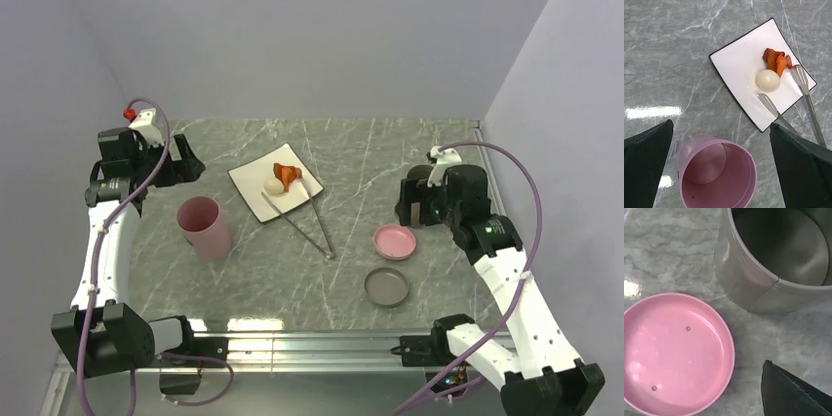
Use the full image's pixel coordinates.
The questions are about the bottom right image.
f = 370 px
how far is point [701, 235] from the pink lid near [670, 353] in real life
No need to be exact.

around 118 millimeters

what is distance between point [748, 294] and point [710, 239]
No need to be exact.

around 104 millimeters

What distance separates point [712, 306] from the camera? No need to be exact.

around 360 millimeters

